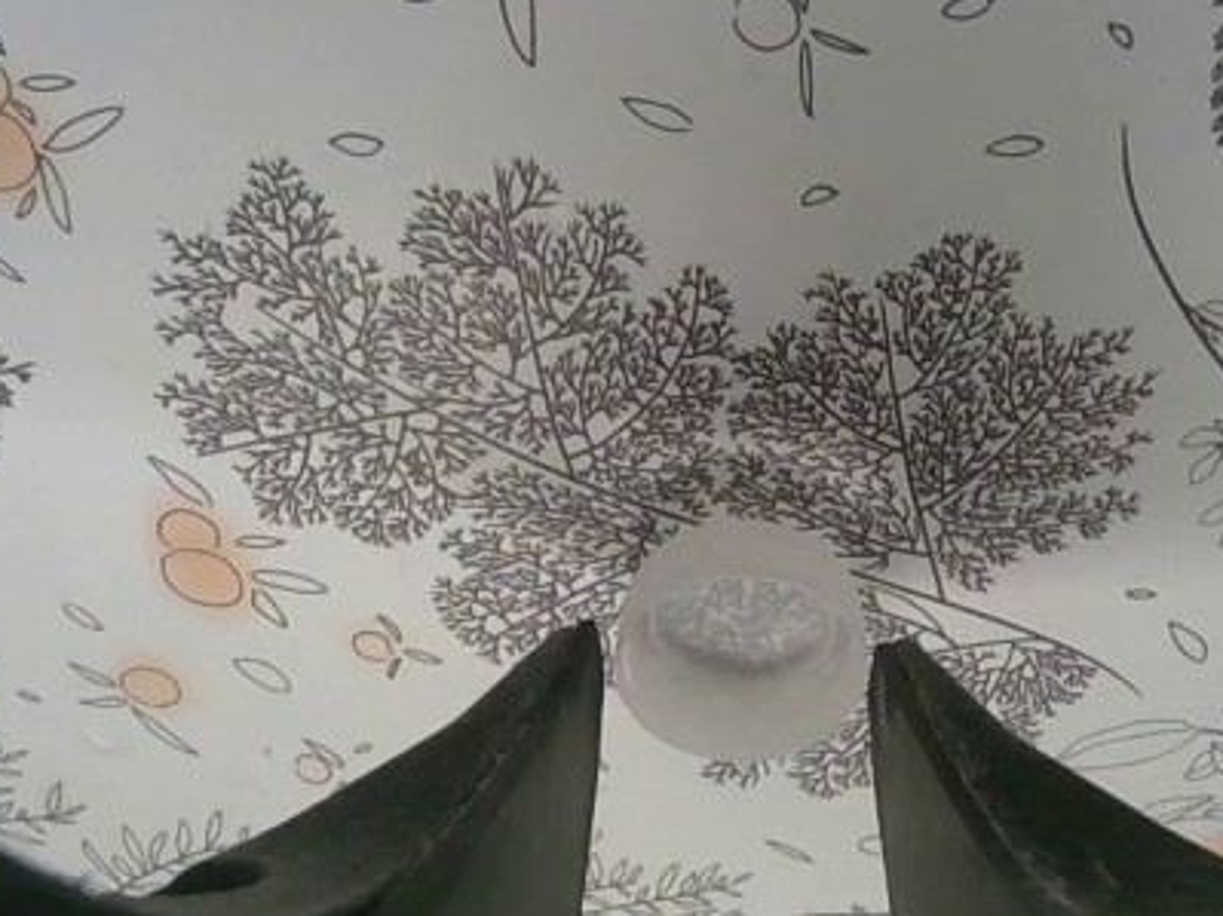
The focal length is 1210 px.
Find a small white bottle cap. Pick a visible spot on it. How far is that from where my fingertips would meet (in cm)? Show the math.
Where the fingertips would meet: at (733, 659), depth ≈ 14.9 cm
Small white bottle cap: at (737, 663), depth ≈ 15.8 cm
Forward = object depth - fingertip depth = 15.8 - 14.9 = 0.9 cm
Right of the fingertips ≈ 0.0 cm
Down from the fingertips ≈ 0.2 cm
Distance = √(forward² + right² + down²) = √(0.9² + 0.0² + 0.2²) = 0.9 cm
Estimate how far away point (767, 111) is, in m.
0.128
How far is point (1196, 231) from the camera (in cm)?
13.3
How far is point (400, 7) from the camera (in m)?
0.123
